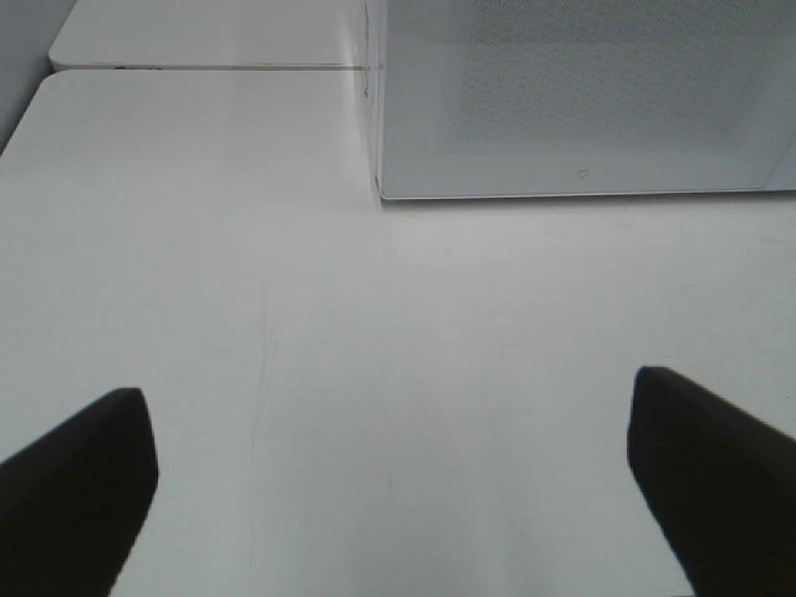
how should the end effector move to reach the microwave at (573, 100), relative to itself
(Unit: m) Right 0.141m, up 0.028m, forward 0.381m
